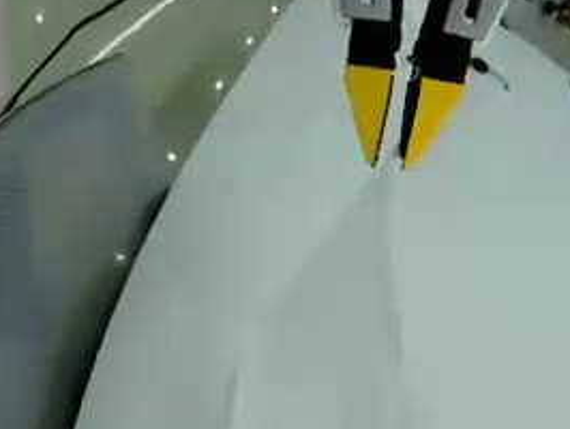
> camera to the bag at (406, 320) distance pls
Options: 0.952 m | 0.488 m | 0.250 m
0.488 m
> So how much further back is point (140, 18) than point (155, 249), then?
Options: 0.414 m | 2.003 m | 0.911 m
2.003 m
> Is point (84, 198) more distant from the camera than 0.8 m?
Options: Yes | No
No
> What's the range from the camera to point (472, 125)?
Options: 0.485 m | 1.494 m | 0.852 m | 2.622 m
0.852 m
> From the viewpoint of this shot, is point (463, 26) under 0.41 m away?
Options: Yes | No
Yes
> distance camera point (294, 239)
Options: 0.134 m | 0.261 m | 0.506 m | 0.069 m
0.506 m
